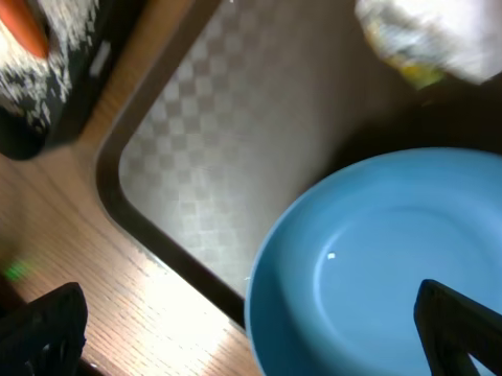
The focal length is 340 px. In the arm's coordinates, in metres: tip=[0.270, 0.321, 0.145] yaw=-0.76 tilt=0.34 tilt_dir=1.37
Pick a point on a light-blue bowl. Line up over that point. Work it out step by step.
Light-blue bowl: at (451, 215)
Spot straight below the gripper: (278, 218)
Error right in the image ≈ 0.110 m
Error up in the image ≈ -0.001 m
Image right, in the arm's axes = (cos(yaw), sin(yaw)) = (cos(-0.76), sin(-0.76)) = (0.725, -0.689)
Image up, in the arm's axes = (-sin(yaw), cos(yaw)) = (0.689, 0.725)
Move = error right * image right + error up * image up = 0.110 * (0.725, -0.689) + (-0.001) * (0.689, 0.725) = (0.079, -0.077) m
Goal = tip + move = (0.270, 0.321) + (0.079, -0.077) = (0.349, 0.244) m
Length of the move = sqrt(0.079^2 + (-0.077)^2) = 0.110 m
Already lined up (within 0.02 m)? 0.110 >= 0.02, so no
